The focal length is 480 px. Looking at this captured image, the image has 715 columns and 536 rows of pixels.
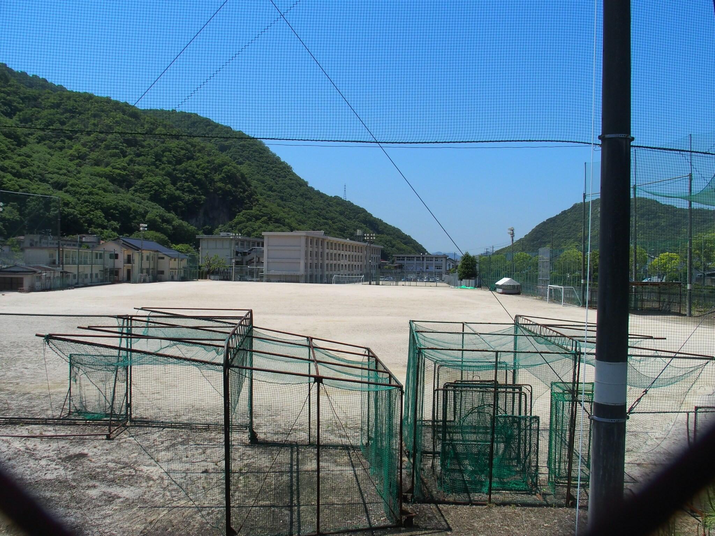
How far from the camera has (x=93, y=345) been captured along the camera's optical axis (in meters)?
5.92

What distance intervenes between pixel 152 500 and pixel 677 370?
7655 mm

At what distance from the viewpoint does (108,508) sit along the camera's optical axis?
15.1ft

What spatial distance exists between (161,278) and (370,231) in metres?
31.0

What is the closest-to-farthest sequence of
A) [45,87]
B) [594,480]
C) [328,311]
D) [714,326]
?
[594,480] → [45,87] → [714,326] → [328,311]

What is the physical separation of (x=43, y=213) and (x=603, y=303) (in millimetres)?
46121

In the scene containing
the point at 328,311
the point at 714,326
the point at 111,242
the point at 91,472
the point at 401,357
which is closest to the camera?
the point at 91,472

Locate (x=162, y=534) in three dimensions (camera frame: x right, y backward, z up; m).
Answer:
(-1.72, -4.24, -2.36)

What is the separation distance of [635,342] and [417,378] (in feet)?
22.1

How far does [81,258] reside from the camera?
43344mm

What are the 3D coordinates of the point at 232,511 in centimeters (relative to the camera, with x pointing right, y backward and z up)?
(-123, -469, -238)

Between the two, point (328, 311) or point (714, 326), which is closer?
point (714, 326)

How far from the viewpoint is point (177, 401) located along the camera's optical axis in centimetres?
816

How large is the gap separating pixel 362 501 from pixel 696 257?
25.1 meters

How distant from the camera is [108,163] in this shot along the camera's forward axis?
71.7 meters

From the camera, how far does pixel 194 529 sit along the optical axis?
14.3 ft

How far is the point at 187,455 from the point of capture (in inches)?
235

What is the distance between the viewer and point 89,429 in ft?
22.1

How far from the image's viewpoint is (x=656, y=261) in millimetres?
25547

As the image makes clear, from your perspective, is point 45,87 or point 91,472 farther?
point 45,87

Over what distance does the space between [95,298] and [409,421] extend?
27696 mm

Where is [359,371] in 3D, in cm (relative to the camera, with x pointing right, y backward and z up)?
(3, -948, -206)

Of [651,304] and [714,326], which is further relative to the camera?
[651,304]
